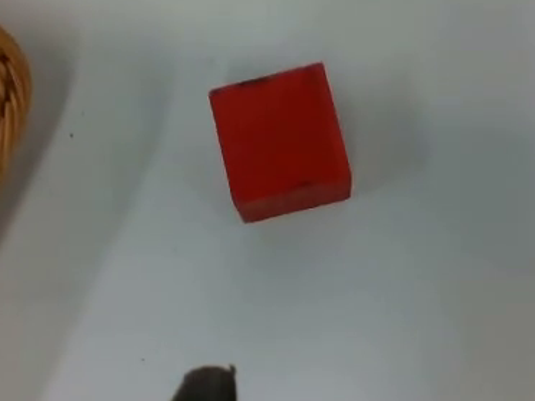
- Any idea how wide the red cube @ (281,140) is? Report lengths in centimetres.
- 4.8 centimetres
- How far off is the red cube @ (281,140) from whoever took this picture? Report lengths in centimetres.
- 34.8 centimetres
